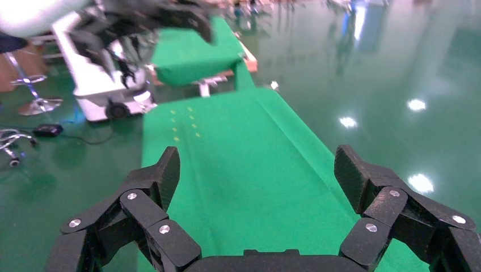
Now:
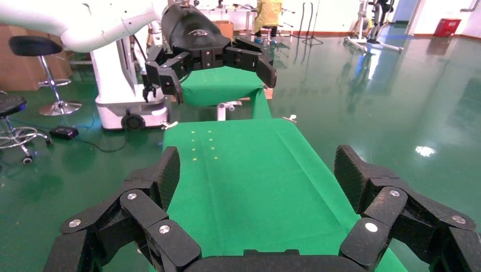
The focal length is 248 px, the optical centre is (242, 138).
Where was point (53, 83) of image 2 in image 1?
[27, 80]
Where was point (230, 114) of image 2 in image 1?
[215, 90]
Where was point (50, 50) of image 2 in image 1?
[14, 45]
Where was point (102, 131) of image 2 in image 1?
[87, 124]
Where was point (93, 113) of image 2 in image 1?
[74, 107]
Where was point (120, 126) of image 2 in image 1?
[105, 117]
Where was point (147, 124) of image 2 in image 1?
[132, 111]
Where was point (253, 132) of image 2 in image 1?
[236, 105]
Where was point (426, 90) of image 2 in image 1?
[414, 43]
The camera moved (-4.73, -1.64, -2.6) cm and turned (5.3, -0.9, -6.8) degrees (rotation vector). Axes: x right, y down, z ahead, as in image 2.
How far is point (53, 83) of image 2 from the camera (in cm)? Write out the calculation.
In image 1: (27, 80)
Lens distortion: small
Corrected for the turn = (27, 80) rotated by (-5.3, 0.9, 6.8) degrees = (45, 81)
Parallax in x = 45 - 53 = -8 px, too small to triangulate
Depth by eye ~ 218.5 cm
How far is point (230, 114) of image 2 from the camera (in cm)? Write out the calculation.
In image 1: (215, 90)
Lens distortion: small
Corrected for the turn = (215, 90) rotated by (-5.3, 0.9, 6.8) degrees = (224, 111)
Parallax in x = 224 - 230 = -6 px, too small to triangulate
Depth by eye ~ 218.0 cm
